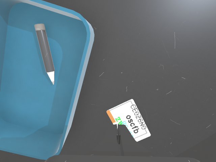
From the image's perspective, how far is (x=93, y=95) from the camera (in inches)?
10.35

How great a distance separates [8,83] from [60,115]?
103 millimetres

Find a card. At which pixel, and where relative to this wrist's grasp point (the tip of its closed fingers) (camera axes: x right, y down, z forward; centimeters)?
(129, 118), offset (3.3, 2.9, 14.5)

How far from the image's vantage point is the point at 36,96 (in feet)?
0.850

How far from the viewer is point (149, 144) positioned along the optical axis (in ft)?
0.956

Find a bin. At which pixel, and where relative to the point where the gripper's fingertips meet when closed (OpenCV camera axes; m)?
(29, 81), offset (-0.142, -0.042, 0.122)

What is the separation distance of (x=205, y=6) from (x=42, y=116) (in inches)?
12.79

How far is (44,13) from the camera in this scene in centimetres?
22.4

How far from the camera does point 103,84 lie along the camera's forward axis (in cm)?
25.7

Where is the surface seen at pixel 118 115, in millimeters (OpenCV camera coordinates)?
(19, 63, 272)

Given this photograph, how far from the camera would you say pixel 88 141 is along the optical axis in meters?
0.288

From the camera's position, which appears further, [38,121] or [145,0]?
[38,121]

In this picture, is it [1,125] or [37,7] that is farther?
[1,125]

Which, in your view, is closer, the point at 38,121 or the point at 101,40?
the point at 101,40

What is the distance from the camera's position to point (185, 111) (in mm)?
273

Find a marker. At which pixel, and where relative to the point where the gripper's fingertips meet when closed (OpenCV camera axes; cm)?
(45,50), offset (-10.3, -8.8, 9.5)

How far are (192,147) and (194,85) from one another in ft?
0.430

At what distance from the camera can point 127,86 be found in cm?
25.9

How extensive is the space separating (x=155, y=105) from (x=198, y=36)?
0.436 feet

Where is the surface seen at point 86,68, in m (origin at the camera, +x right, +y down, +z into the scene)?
(-0.036, -0.021, 0.250)
